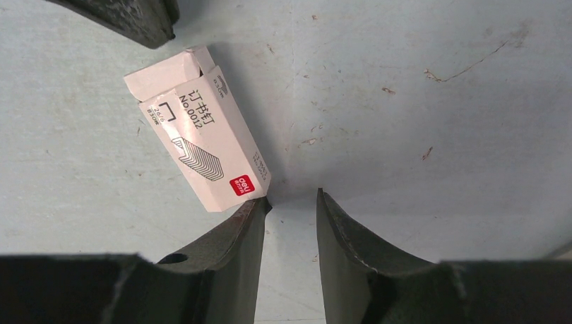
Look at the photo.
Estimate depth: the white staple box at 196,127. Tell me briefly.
About 4.4 inches.
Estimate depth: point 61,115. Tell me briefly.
About 5.1 inches.
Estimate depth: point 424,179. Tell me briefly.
About 5.8 inches.
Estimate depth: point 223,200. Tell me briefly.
About 5.1 inches.
